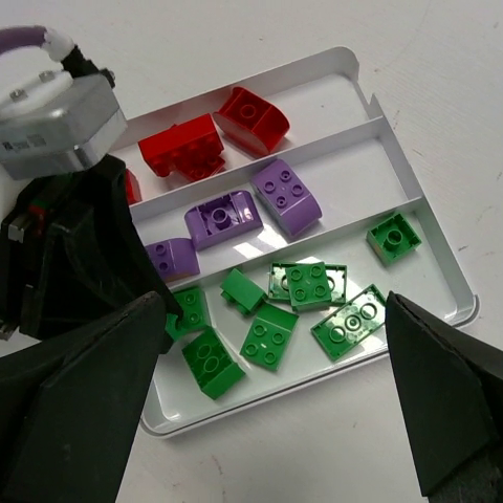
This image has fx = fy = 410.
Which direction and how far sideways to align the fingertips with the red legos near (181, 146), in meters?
Probably 0.08 m left.
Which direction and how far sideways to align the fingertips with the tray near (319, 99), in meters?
Probably 0.03 m right.
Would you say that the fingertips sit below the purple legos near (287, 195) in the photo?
Yes.
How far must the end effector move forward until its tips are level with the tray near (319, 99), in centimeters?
29 cm from the fingertips.
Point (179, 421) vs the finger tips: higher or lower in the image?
In the image, point (179, 421) appears lower than the finger tips.
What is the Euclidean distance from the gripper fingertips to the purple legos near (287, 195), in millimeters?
About 195 mm from the purple legos near (287, 195).
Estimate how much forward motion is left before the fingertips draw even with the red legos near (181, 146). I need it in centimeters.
The red legos near (181, 146) is 20 cm ahead.
